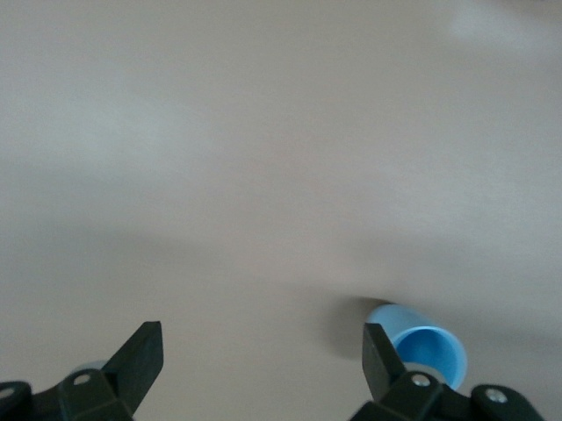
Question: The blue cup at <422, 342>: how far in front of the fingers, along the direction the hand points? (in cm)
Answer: 19.8 cm

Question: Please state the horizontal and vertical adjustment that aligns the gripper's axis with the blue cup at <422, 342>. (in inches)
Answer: 6.4 in right; 3.8 in down

